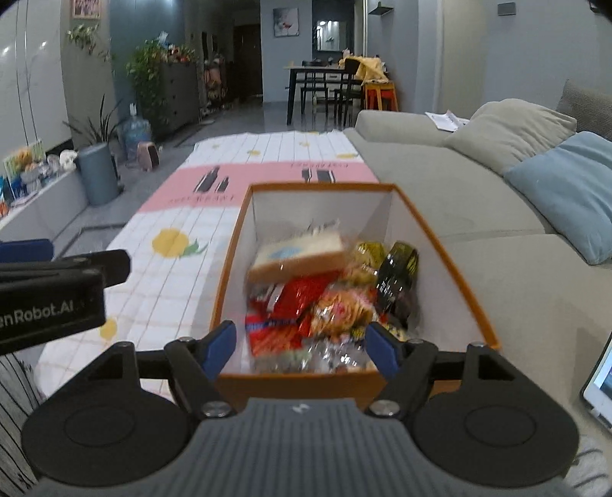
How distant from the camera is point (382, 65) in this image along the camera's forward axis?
8.652 feet

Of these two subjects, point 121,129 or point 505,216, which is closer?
point 505,216

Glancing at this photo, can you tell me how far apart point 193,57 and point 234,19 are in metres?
1.956

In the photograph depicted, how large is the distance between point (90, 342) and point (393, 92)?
3068 mm

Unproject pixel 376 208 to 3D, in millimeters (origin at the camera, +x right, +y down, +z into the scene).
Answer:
(114, -76, 429)

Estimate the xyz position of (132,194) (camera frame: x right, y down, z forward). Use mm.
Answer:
(-1142, -428, 1662)

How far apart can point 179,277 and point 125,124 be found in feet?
8.673

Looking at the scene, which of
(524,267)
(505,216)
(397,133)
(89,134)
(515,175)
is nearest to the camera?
(524,267)

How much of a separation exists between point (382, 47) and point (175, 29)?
9.444 ft

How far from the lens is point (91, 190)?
150.2 cm

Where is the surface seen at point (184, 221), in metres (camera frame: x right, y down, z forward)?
(-0.240, -0.076, 0.549)

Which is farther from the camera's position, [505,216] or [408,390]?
[505,216]

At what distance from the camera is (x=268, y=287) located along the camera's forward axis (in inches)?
12.93

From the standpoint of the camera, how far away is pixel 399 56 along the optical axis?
7.626 ft

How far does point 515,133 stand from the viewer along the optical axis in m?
0.730

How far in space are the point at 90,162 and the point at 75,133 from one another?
51.6 cm

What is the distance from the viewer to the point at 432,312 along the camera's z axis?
0.888ft

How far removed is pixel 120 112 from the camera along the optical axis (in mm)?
2053

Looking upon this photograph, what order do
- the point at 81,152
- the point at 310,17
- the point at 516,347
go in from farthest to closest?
1. the point at 310,17
2. the point at 81,152
3. the point at 516,347

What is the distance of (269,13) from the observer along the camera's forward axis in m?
3.573

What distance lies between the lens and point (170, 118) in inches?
105.31

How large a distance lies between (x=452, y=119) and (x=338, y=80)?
2.592 metres
